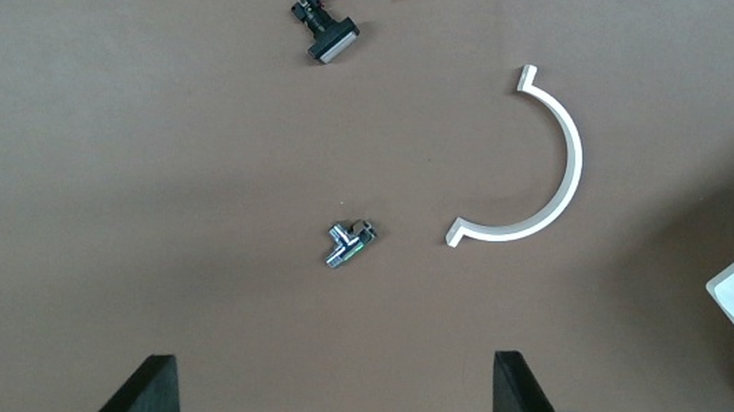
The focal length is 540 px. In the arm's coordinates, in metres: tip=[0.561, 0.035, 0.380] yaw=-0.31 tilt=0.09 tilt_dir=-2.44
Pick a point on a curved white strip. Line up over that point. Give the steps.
Curved white strip: pixel (493, 233)
Spot straight below the gripper: (380, 162)
Offset right in the picture ≈ 0.113 m
Offset up in the picture ≈ -0.071 m
Picture right, in the arm's axes = (cos(yaw), sin(yaw)) = (cos(-0.31), sin(-0.31)) = (0.952, -0.305)
Picture up, in the arm's axes = (-sin(yaw), cos(yaw)) = (0.305, 0.952)
Move = offset right · picture right + offset up · picture up = 0.113 · (0.952, -0.305) + (-0.071) · (0.305, 0.952) = (0.086, -0.102) m
Goal = tip + move = (0.561, 0.035) + (0.086, -0.102) = (0.647, -0.067) m
Distance to move = √(0.086² + (-0.102)²) = 0.133 m
Lined up already (within 0.02 m)? 0.133 ≥ 0.02, so no
